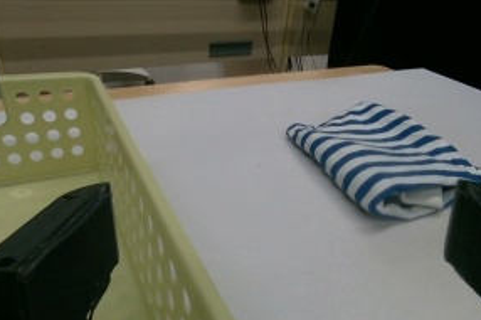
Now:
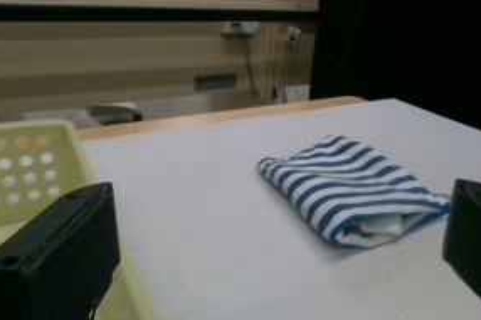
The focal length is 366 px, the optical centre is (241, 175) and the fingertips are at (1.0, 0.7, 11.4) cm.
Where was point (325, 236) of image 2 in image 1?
[363, 206]
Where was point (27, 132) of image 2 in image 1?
[51, 85]
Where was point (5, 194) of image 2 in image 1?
[28, 151]
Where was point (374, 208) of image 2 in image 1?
[416, 178]
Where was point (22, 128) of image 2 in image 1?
[45, 81]
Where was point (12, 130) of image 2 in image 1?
[35, 82]
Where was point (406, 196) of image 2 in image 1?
[447, 167]
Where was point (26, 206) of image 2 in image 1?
[49, 164]
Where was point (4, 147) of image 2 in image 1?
[26, 100]
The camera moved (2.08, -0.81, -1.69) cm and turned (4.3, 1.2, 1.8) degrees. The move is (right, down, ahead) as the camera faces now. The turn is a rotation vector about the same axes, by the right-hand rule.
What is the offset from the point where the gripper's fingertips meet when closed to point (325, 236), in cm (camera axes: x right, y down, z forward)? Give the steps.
Match in image 1: (363, 206)
Lens distortion: small
Corrected for the turn = (363, 206) rotated by (-4.3, -1.2, -1.8) degrees = (357, 230)
Disparity in x = 357 - 325 = 32 px
Pixels from centre = 357 - 241 = 116 px
Depth = (focal length * move right - pixels from centre * move ahead) / disparity = (366 * 2.08 - 116 * (-1.69)) / 32 = (761.28 - (-196.04)) / 32 = 957.32 / 32 = 29.9 cm
Right of the camera = (x - centre x) * depth / focal length = (325 - 241) * 29.9 / 366 = 6.9 cm
Down from the camera = (y - centre y) * depth / focal length = (236 - 175) * 29.9 / 366 = 5.0 cm
From the fingertips = (right, down, depth) - fingertips = (6.9, 5.0, 29.9) - (1.0, 0.7, 11.4) = (5.9, 4.3, 18.5) cm
Between the fingers? no
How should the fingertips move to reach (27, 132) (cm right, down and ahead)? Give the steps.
Match in image 1: (51, 85)
Lens distortion: small
Corrected for the turn = (51, 85) rotated by (-4.3, -1.2, -1.8) degrees = (42, 119)
Disparity in x = 42 - 27 = 15 px
Pixels from centre = 42 - 241 = -199 px
Depth = (focal length * move right - pixels from centre * move ahead) / disparity = (366 * 2.08 - (-199) * (-1.69)) / 15 = (761.28 - 336.31) / 15 = 424.97 / 15 = 28.3 cm
Right of the camera = (x - centre x) * depth / focal length = (27 - 241) * 28.3 / 366 = -16.5 cm
Down from the camera = (y - centre y) * depth / focal length = (132 - 175) * 28.3 / 366 = -3.3 cm
From the fingertips = (right, down, depth) - fingertips = (-16.5, -3.3, 28.3) - (1.0, 0.7, 11.4) = (-17.5, -4.0, 16.9) cm
Between the fingers? no
